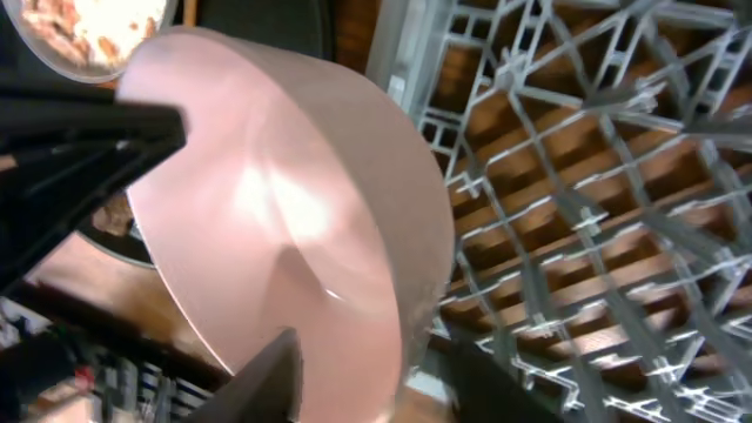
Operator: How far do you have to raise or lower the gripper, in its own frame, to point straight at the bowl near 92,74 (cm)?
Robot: You need 4.3 cm up.
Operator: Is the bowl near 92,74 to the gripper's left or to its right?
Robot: Should be left.
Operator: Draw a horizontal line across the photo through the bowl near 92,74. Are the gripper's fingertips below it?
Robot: Yes.
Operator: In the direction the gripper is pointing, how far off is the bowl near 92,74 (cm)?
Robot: Approximately 27.4 cm.
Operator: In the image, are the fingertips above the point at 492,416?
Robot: Yes.
